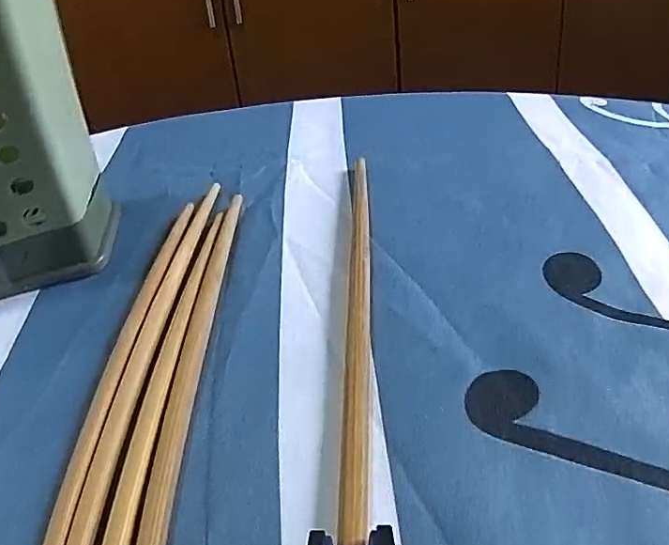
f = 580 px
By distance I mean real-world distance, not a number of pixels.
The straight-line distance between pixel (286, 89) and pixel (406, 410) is 129.3 cm.
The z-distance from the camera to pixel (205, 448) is 14.9 cm.
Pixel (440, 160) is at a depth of 27.4 cm.
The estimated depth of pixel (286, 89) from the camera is 134.8 cm.
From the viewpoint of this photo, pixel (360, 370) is 16.4 cm away.
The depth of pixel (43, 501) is 13.8 cm.
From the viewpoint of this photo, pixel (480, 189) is 25.0 cm away.
